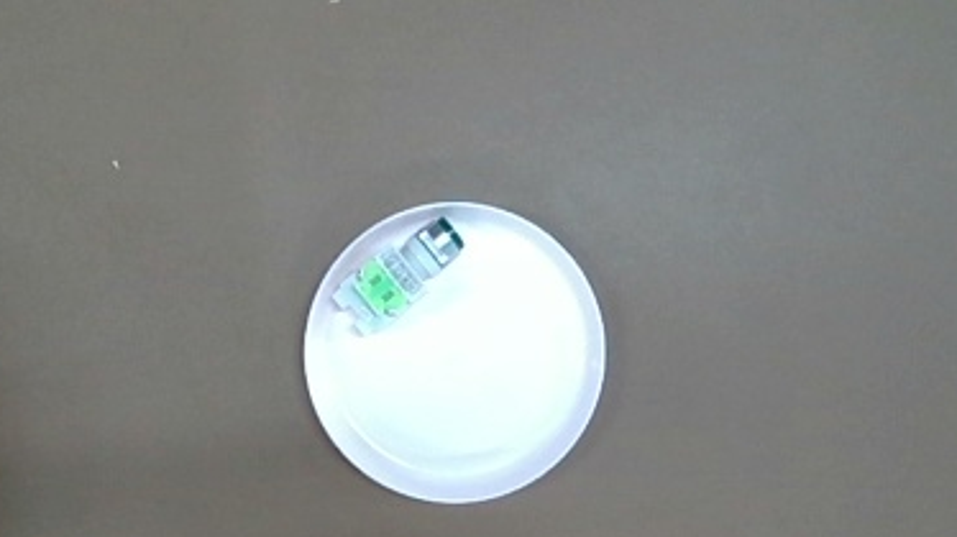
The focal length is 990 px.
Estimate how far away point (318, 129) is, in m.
0.610
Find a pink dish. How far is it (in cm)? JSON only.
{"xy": [479, 382], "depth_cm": 62.6}
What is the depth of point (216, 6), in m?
0.602
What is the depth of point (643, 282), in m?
0.621
